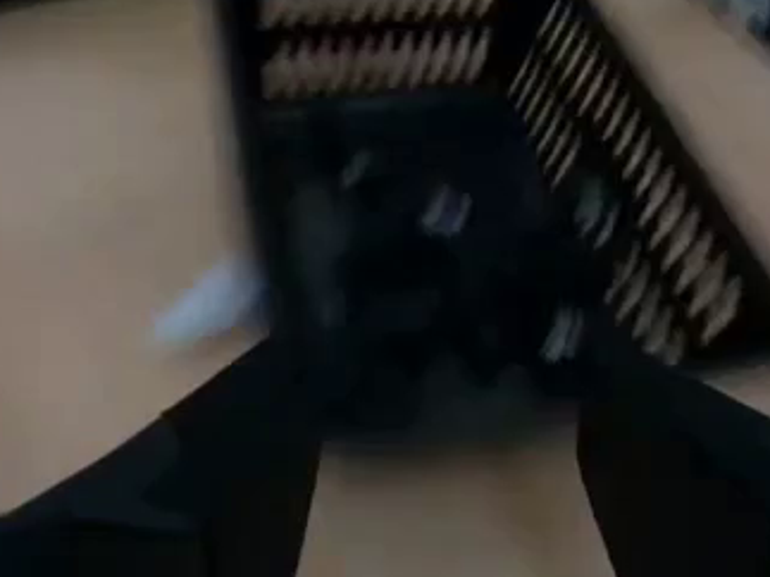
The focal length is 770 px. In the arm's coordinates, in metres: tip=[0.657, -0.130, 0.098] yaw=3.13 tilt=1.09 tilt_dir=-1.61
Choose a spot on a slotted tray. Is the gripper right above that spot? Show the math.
Slotted tray: at (504, 151)
Going straight down, the gripper lands at: (415, 566)
Gap right in the picture: about 0.029 m
Gap up in the picture: about 0.121 m
Picture right, in the arm's axes = (cos(yaw), sin(yaw)) = (cos(3.13), sin(3.13)) = (-1.000, 0.012)
Picture up, in the arm's axes = (-sin(yaw), cos(yaw)) = (-0.012, -1.000)
Move = gap right * picture right + gap up * picture up = 0.029 * (-1.000, 0.012) + 0.121 * (-0.012, -1.000) = (-0.030, -0.121) m
Target = tip + move = (0.657, -0.130) + (-0.030, -0.121) = (0.627, -0.251) m
Distance to move = sqrt((-0.030)^2 + (-0.121)^2) = 0.125 m
Lined up (within 0.02 m)? 0.125 >= 0.02, so no
